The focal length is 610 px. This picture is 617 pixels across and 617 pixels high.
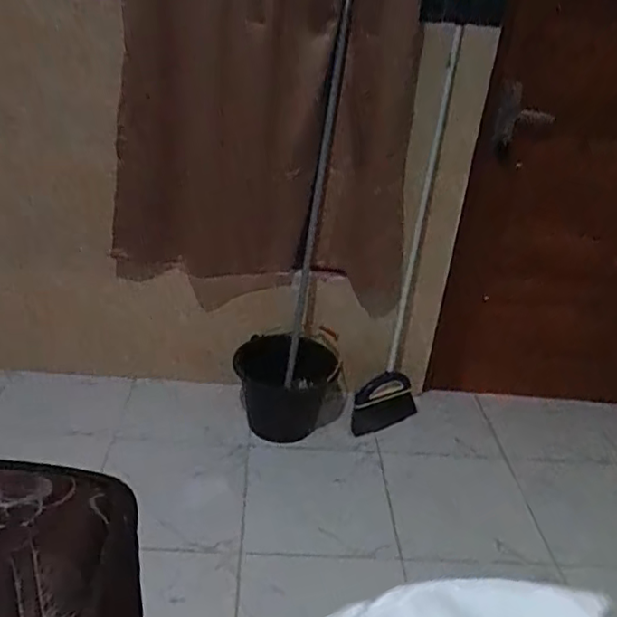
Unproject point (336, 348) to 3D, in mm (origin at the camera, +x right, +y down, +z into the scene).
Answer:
(82, 119, 1809)

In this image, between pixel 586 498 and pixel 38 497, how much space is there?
1469 millimetres

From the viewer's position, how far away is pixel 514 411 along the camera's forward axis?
1.933 m

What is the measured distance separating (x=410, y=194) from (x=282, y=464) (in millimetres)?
811

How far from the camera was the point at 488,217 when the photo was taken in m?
1.685

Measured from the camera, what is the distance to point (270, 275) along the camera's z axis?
174.8cm

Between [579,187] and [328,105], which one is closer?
[328,105]

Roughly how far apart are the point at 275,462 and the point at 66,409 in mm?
595

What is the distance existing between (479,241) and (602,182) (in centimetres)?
34.7

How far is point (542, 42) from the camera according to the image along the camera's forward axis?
1396mm

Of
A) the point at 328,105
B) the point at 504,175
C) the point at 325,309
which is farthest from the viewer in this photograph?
the point at 325,309

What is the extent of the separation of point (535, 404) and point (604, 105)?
944mm

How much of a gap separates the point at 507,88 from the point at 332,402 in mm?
984

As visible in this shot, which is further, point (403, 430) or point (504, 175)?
point (403, 430)

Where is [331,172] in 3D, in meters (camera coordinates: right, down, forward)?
(0.058, -0.343, 1.543)

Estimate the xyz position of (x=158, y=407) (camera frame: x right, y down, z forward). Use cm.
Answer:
(-42.9, 28.4, 175.4)

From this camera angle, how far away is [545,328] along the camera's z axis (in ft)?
6.389

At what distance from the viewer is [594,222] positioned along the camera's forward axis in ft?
5.590

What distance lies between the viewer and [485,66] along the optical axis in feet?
4.615

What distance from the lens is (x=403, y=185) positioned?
5.125 feet

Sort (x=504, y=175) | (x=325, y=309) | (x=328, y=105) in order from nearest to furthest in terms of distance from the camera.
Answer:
1. (x=328, y=105)
2. (x=504, y=175)
3. (x=325, y=309)

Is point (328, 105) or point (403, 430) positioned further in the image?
point (403, 430)

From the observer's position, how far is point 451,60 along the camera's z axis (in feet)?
4.509
